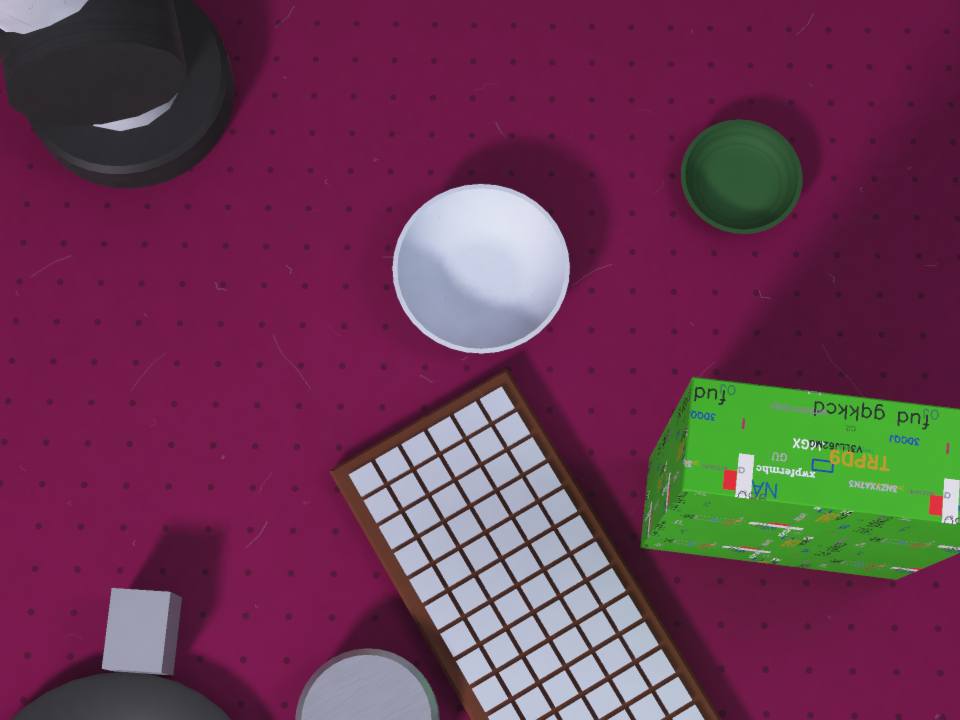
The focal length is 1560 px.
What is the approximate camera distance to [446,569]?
0.956m

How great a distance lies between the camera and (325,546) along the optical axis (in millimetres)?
977

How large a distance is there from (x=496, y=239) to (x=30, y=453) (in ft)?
1.082

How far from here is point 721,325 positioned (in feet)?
3.313

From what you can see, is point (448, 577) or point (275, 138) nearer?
point (448, 577)

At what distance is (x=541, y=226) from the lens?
3.291ft

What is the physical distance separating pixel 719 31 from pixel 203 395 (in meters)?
0.425

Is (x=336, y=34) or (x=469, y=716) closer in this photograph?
(x=469, y=716)

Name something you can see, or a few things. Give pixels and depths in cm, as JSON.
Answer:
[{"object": "bowl", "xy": [481, 268], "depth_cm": 101.6}, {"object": "box", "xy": [805, 480], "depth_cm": 75.8}]

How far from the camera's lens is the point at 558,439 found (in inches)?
39.08

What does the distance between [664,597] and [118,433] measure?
36.2 centimetres

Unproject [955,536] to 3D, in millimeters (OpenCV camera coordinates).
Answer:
(241, 89, 788)

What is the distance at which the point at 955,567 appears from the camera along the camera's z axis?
0.971 metres

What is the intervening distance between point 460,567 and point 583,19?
38.5cm

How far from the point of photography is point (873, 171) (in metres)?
1.035

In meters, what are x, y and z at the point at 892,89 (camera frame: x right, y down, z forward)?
(0.278, -0.182, 1.049)

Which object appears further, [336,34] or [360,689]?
[336,34]

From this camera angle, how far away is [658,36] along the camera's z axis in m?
1.060
